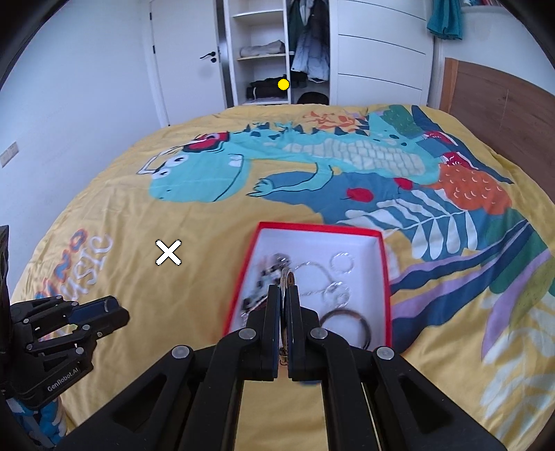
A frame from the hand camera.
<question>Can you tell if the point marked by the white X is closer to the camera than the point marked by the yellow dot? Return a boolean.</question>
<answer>True</answer>
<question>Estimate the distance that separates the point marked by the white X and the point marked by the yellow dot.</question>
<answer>148.3 cm.</answer>
